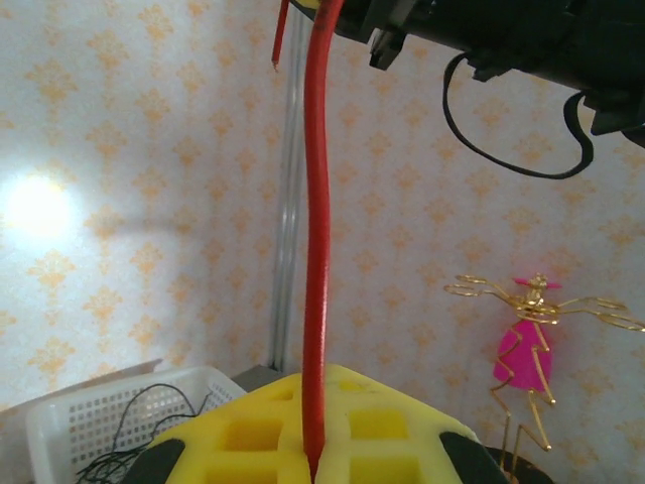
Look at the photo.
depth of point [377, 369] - 33.3 in.
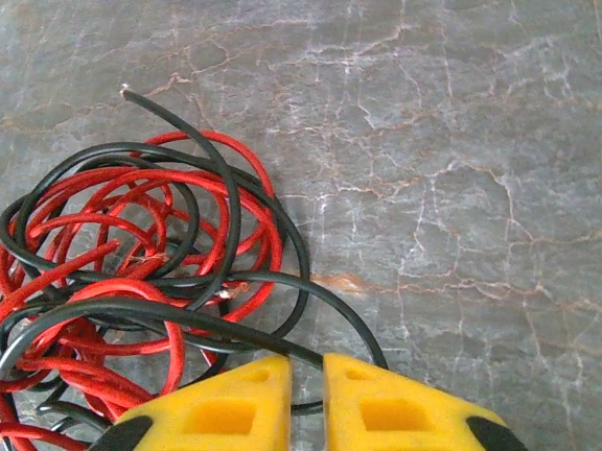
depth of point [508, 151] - 4.8 in.
